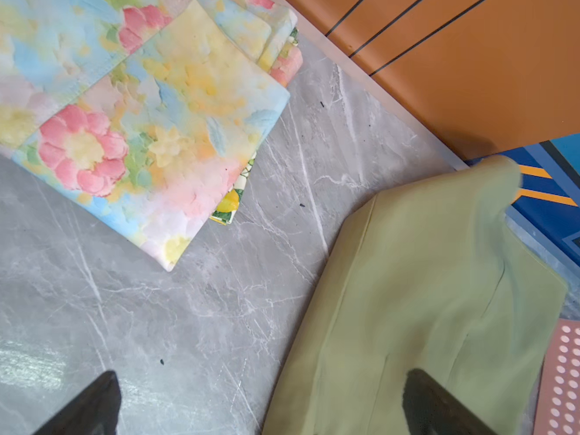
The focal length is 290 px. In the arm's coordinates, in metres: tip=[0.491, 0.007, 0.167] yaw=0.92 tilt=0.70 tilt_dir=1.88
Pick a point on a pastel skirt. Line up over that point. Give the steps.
Pastel skirt: pixel (110, 77)
Going straight down, the gripper lands at: (176, 307)
Offset right in the image ≈ -0.051 m
Offset up in the image ≈ 0.140 m
Image right, in the arm's axes = (cos(yaw), sin(yaw)) = (cos(0.92), sin(0.92)) = (0.606, 0.796)
Image up, in the arm's axes = (-sin(yaw), cos(yaw)) = (-0.796, 0.606)
Move = offset right × image right + offset up × image up = -0.051 × (0.606, 0.796) + 0.140 × (-0.796, 0.606) = (-0.142, 0.044) m
Target = tip + move = (0.491, 0.007) + (-0.142, 0.044) = (0.349, 0.051) m
Distance to move = √((-0.142)² + 0.044²) = 0.149 m
Lined up already (within 0.02 m)? 0.149 ≥ 0.02, so no
